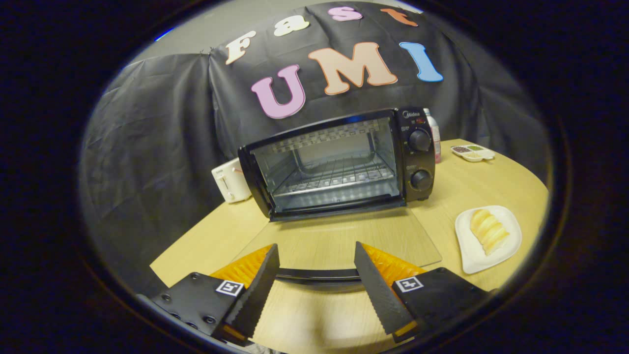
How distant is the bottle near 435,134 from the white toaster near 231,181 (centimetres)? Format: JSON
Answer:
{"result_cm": 71.5}
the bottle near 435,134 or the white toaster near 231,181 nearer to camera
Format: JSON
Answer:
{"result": "bottle"}
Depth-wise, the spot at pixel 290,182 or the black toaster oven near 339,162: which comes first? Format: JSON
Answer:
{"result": "spot at pixel 290,182"}
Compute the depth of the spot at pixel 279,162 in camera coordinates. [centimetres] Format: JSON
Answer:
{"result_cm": 36.8}
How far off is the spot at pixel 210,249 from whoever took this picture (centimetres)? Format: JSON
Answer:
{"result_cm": 31.4}
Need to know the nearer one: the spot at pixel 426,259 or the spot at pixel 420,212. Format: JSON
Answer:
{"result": "spot at pixel 426,259"}
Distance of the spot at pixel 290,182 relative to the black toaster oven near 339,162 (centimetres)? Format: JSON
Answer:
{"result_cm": 16.4}
